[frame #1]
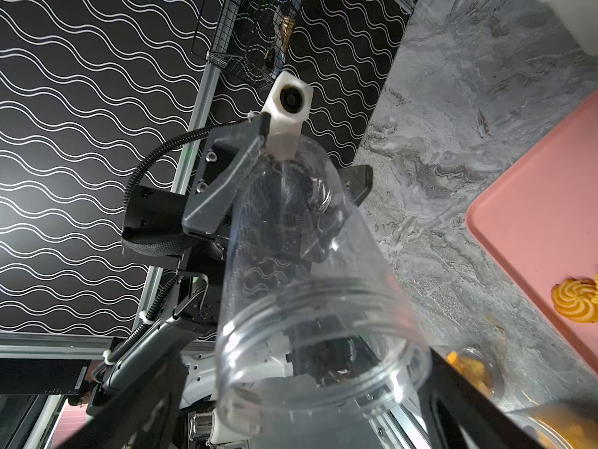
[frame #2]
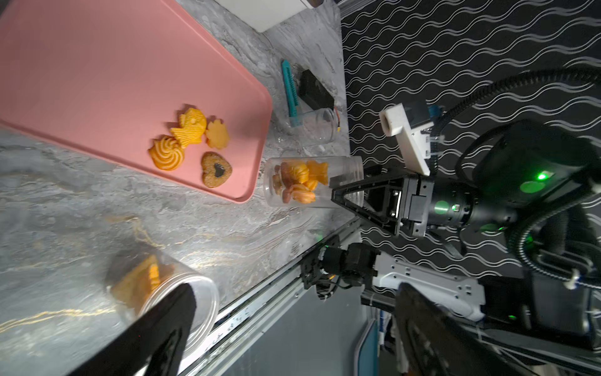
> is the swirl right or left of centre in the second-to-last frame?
right
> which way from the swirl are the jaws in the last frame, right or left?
right
